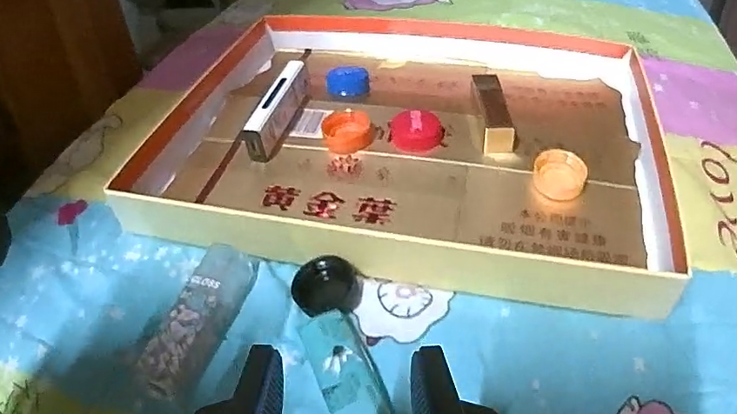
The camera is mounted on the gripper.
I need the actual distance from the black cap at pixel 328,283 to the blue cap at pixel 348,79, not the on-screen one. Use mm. Approx. 178 mm
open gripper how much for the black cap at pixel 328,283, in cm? Approx. 3.2 cm
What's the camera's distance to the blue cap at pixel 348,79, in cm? Approx. 36.5 cm
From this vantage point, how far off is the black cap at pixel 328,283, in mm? Approx. 239 mm
